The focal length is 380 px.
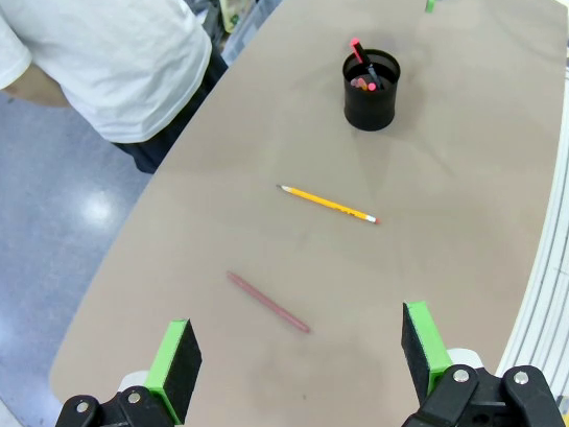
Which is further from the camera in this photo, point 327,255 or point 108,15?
point 108,15

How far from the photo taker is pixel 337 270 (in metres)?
0.51

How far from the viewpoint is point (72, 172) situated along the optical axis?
1.89 metres

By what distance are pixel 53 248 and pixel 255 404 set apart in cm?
173.2

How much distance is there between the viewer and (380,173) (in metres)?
0.55

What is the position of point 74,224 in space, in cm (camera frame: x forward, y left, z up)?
(176.2, 108.9, -5.8)

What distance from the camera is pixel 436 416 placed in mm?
78

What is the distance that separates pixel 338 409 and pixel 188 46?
0.74 metres

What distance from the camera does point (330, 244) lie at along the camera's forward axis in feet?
1.72

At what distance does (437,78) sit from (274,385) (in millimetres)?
557

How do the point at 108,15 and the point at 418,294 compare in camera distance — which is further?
the point at 108,15

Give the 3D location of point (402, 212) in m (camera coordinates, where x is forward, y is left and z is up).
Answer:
(0.523, -0.168, 0.002)

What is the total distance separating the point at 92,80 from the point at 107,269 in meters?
0.37

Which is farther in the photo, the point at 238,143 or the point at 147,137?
the point at 147,137

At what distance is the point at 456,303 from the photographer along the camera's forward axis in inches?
18.31

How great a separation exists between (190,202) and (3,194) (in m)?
2.13

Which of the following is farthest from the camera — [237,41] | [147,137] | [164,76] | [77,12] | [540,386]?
[237,41]

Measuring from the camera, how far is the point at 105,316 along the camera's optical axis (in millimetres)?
542

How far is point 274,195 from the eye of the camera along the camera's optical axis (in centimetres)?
56.7

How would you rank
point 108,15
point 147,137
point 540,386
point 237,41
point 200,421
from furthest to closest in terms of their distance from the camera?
point 237,41
point 147,137
point 108,15
point 200,421
point 540,386

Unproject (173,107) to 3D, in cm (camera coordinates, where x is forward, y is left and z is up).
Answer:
(79.7, 24.7, 23.6)

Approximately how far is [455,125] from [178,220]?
0.47 meters

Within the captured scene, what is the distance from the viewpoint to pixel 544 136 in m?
0.52
